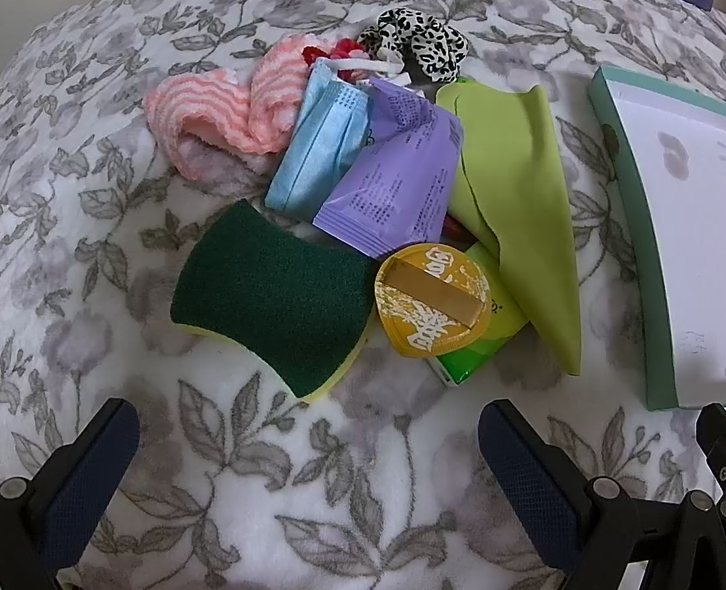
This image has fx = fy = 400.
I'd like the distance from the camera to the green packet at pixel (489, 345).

Depth: 17.6 cm.

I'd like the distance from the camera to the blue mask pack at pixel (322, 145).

It's about 18.8 cm away.

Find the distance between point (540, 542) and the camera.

Approximately 7.3 cm.

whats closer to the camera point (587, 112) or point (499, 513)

That's point (499, 513).

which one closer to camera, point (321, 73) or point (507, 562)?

The nearer one is point (507, 562).

